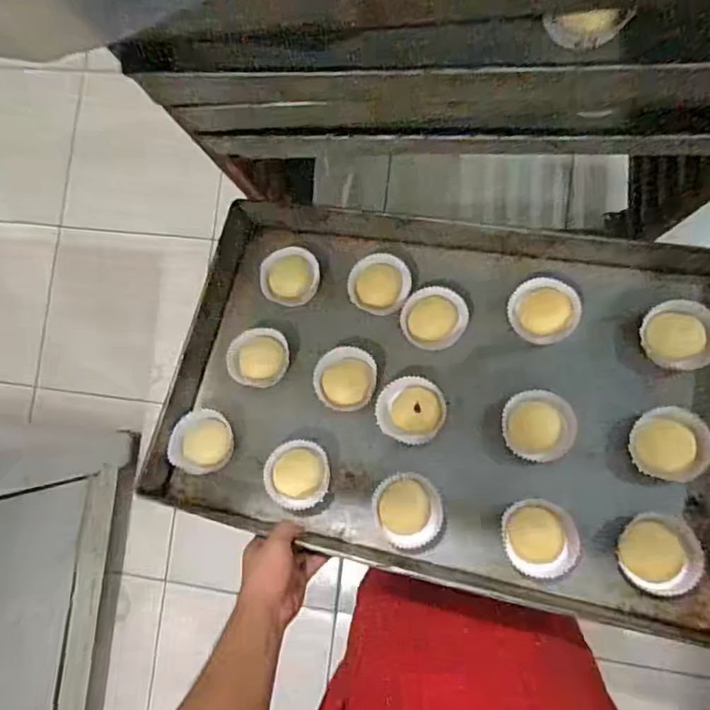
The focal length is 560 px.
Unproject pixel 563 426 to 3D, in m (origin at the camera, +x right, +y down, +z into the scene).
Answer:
(0.238, 0.082, 0.639)

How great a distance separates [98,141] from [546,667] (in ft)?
4.64

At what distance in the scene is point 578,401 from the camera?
2.142 feet

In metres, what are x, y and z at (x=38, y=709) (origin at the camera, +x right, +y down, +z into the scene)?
(-0.586, 0.656, 1.034)

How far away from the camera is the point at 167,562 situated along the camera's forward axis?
127.2 cm

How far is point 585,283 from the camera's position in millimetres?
669

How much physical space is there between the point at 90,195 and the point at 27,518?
80.4 cm

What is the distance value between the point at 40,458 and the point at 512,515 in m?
1.19

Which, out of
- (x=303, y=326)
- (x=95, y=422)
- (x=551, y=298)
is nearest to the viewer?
(x=551, y=298)

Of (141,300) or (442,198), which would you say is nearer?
(442,198)

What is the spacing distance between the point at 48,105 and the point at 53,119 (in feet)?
0.10

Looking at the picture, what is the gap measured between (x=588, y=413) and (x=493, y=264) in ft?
0.71

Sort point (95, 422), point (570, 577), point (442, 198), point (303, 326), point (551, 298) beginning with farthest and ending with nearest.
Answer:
point (95, 422) > point (442, 198) > point (303, 326) > point (551, 298) > point (570, 577)

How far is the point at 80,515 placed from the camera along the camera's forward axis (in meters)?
1.08

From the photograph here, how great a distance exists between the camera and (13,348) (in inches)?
67.72

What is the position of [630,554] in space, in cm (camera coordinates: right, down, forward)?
(29.5, 21.4, 59.9)

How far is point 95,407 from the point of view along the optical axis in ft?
4.70

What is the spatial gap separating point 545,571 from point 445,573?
11.1 centimetres

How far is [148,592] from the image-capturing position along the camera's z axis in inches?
49.58

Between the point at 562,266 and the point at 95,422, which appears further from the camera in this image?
the point at 95,422

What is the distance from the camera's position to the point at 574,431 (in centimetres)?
63.9

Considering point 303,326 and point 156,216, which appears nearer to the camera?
point 303,326

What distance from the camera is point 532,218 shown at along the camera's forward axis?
1216 mm
